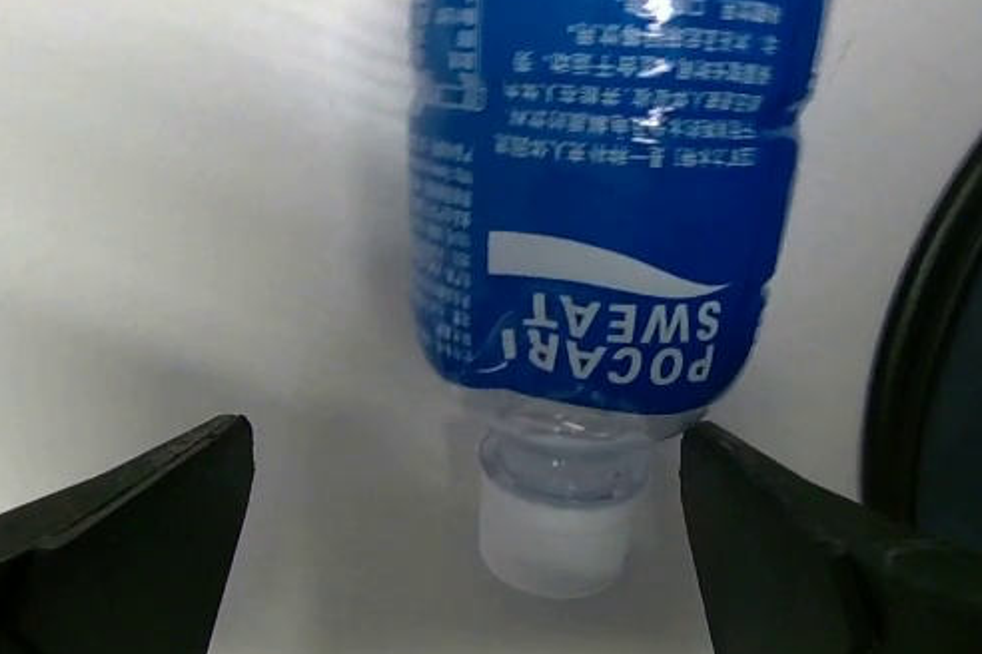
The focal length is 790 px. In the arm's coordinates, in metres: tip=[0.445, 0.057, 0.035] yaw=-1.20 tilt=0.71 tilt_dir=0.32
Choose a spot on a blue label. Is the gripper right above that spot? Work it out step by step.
Blue label: pixel (613, 52)
Where the gripper would land: (462, 407)
Error right in the picture ≈ 0.020 m
Error up in the picture ≈ 0.063 m
Picture right, in the arm's axes = (cos(yaw), sin(yaw)) = (cos(-1.20), sin(-1.20)) = (0.362, -0.932)
Picture up, in the arm's axes = (-sin(yaw), cos(yaw)) = (0.932, 0.362)
Move = error right × picture right + error up × picture up = 0.020 × (0.362, -0.932) + 0.063 × (0.932, 0.362) = (0.066, 0.004) m
New position = tip + move = (0.445, 0.057) + (0.066, 0.004) = (0.511, 0.061) m
Distance to move = √(0.066² + 0.004²) = 0.066 m
Lined up (within 0.02 m)? 0.066 ≥ 0.02, so no
